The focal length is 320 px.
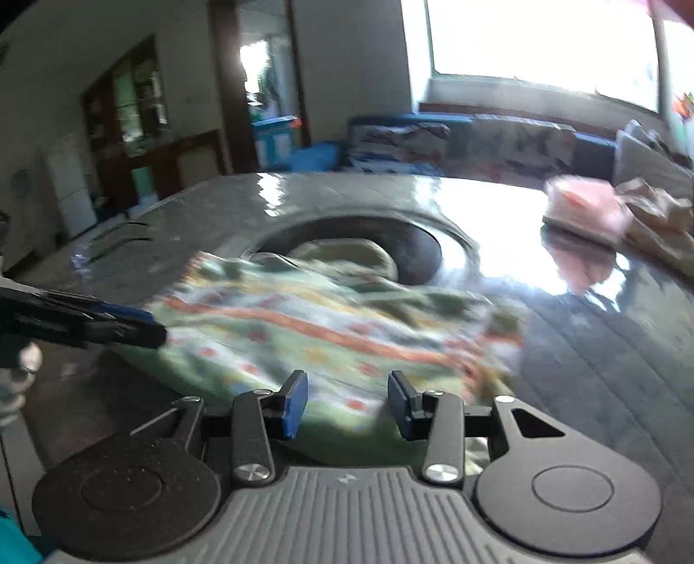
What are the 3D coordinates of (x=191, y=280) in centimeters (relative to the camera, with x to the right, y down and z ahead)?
(-15.6, -2.0, 29.8)

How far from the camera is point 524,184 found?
1.437m

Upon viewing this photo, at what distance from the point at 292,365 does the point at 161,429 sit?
0.408 feet

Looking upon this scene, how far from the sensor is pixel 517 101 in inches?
71.49

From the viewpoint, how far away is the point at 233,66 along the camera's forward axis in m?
2.105

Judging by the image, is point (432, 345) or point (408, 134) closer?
point (432, 345)

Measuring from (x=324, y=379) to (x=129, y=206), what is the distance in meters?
4.668

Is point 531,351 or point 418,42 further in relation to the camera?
point 418,42

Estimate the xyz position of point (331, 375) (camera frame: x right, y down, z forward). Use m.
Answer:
(-0.009, 0.042, 0.181)

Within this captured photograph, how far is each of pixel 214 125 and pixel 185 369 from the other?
2.868 meters

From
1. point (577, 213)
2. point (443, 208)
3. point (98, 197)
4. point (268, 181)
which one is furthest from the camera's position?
point (98, 197)

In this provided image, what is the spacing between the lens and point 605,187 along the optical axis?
0.950ft

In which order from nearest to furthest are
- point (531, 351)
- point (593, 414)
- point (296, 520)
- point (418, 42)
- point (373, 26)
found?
point (296, 520), point (593, 414), point (531, 351), point (373, 26), point (418, 42)

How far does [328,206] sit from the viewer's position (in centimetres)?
48.0

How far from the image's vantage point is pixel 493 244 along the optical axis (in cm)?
33.7

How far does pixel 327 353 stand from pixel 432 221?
275 mm

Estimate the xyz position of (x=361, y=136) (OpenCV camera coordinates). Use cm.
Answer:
(9.1, -99.2, 176.9)

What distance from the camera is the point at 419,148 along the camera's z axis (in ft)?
5.451

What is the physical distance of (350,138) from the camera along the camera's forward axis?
1826mm

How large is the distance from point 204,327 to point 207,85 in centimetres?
290.4

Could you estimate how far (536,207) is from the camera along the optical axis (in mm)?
425

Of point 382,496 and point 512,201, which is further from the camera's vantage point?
point 512,201

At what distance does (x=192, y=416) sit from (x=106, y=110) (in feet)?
16.269
